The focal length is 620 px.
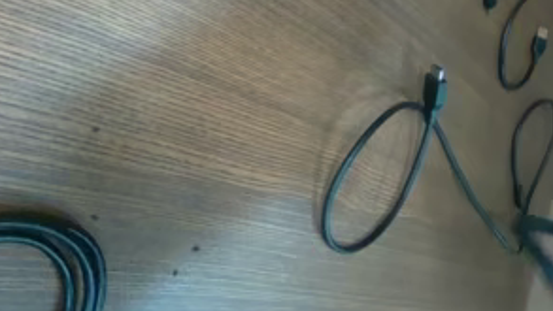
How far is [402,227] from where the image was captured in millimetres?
547

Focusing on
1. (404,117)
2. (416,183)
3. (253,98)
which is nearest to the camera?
(253,98)

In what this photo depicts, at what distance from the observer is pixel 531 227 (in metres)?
0.48

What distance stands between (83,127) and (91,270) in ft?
0.23

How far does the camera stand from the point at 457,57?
55.7 centimetres

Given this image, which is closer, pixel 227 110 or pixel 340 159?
pixel 227 110

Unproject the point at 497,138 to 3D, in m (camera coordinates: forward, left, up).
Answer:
(0.665, -0.240, 0.019)

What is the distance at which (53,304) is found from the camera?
300mm

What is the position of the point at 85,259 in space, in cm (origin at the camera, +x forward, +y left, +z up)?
(30.2, 9.2, -4.9)

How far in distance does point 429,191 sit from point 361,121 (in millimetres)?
145

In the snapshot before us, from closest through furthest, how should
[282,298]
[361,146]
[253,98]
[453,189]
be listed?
[253,98], [282,298], [361,146], [453,189]

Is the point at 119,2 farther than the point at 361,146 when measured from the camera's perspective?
No

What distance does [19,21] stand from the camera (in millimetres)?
253

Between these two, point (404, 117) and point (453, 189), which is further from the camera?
point (453, 189)

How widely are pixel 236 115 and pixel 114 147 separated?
8.3 cm

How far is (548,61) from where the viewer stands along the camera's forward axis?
29.10 inches

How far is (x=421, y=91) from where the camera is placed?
0.52 meters

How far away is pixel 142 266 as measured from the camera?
0.34 m

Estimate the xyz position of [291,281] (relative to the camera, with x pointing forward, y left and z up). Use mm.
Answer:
(440, -11, -87)

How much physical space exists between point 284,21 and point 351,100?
0.10 m

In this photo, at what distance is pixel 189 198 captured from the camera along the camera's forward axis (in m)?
0.35

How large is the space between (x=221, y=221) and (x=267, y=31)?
0.12 m

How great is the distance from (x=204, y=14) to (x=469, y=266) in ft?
1.55
